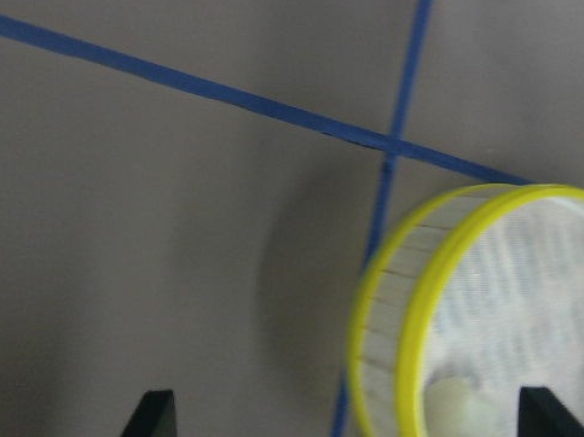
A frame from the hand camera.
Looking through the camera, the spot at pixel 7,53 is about 271 millimeters away.
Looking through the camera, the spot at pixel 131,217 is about 299 millimeters away.
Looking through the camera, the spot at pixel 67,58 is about 281 millimeters away.
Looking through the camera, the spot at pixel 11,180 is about 276 millimeters away.
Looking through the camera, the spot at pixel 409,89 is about 360 millimeters away.
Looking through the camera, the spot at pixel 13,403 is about 283 millimeters away.
